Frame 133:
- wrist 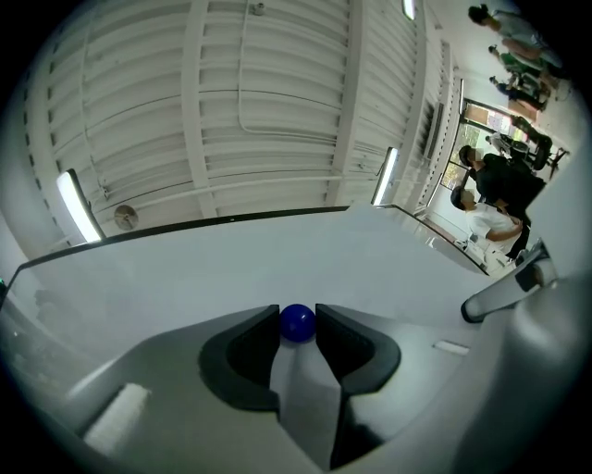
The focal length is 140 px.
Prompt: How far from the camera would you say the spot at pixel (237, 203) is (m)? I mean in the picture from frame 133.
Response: 1.39m

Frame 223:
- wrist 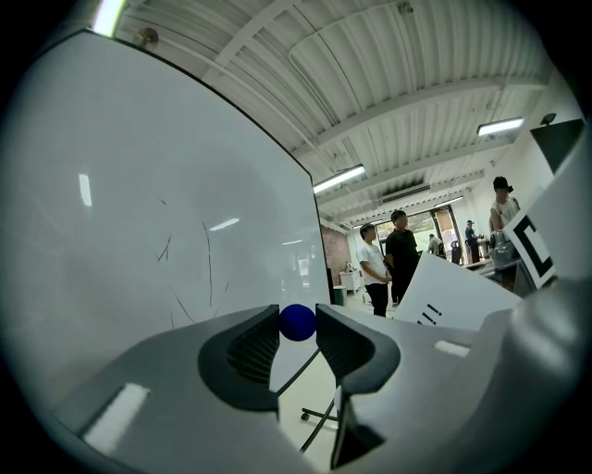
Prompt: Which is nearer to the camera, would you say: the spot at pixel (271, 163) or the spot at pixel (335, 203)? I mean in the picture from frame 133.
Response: The spot at pixel (271, 163)

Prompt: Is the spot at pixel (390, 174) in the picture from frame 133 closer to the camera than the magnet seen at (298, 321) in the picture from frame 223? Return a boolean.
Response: False

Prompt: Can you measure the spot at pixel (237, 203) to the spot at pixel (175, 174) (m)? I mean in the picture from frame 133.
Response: 0.65m

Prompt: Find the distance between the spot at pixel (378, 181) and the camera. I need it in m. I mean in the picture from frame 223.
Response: 2.70m

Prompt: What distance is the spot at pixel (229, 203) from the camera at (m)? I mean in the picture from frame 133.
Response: 1.35m

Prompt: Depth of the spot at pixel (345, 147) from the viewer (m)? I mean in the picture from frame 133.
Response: 1.38m

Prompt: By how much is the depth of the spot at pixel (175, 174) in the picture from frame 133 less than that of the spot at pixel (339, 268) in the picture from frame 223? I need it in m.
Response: 3.93m

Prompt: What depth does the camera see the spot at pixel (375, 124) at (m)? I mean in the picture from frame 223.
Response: 1.51m

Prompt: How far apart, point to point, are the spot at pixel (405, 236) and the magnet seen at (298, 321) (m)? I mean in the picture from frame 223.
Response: 2.26m

